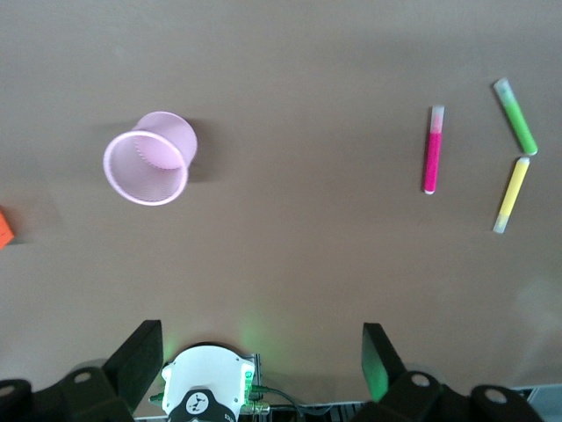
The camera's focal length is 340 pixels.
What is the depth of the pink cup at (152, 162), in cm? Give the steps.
Physical span ≈ 12.3 cm
Edge pixels: (116, 190), (193, 132)
Apparent span = sqrt((193 - 116)^2 + (190 - 132)^2) = 96 px
Distance = focal length * physical span / apparent span = 340 * 12.3 / 96 = 43.6 cm
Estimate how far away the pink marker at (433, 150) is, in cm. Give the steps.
Physical span ≈ 13.1 cm
Edge pixels: (429, 193), (439, 105)
Apparent span = sqrt((439 - 429)^2 + (193 - 105)^2) = 89 px
Distance = focal length * physical span / apparent span = 340 * 13.1 / 89 = 50.0 cm
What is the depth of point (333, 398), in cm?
79.6
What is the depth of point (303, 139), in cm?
47.4
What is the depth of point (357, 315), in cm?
65.8
